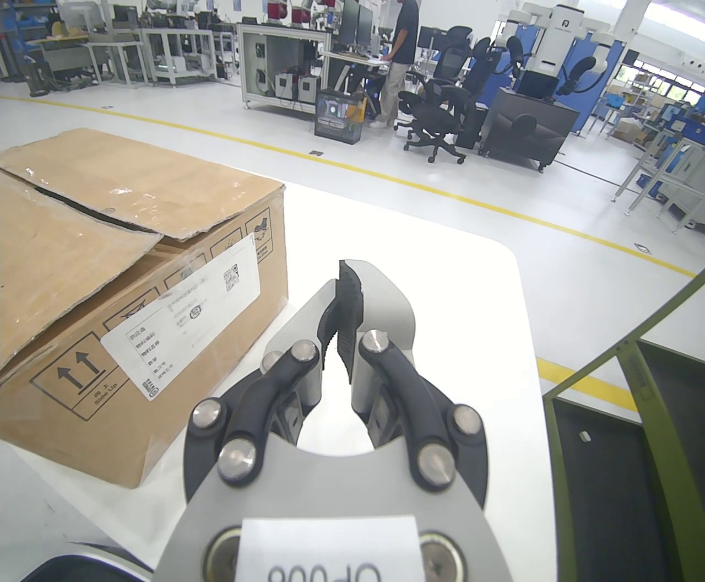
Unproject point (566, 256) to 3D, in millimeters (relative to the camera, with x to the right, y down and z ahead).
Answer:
(1672, -239, 1846)

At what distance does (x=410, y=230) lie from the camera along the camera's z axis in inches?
20.70

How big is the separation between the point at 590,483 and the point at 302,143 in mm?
3113

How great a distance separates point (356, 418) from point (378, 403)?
0.212 m

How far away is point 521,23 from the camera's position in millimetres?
2611

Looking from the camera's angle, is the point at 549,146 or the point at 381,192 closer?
the point at 381,192

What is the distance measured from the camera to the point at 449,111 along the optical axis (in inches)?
109.27

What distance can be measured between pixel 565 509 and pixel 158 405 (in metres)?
0.997

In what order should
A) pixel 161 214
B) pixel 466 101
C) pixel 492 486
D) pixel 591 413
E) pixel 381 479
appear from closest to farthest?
pixel 381 479 < pixel 161 214 < pixel 492 486 < pixel 591 413 < pixel 466 101

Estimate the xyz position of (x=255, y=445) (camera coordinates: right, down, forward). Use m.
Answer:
(-0.019, 0.036, 0.060)

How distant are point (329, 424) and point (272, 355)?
0.213 m

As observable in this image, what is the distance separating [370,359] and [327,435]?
0.705 ft

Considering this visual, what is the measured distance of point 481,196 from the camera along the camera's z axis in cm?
234.8

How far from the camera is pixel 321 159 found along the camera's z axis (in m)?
2.480

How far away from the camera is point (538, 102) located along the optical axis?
8.818 ft

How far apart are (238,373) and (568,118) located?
4.100 m

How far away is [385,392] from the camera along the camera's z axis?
8.0 centimetres

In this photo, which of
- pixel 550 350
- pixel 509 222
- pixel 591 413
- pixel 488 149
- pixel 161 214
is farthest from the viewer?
pixel 488 149

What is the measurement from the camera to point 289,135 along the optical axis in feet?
9.368

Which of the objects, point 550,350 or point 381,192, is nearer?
point 550,350

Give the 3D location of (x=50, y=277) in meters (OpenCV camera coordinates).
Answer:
(-0.160, -0.006, 0.137)

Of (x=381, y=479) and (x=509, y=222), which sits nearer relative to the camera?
(x=381, y=479)

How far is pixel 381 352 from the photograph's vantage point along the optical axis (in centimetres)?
8.5
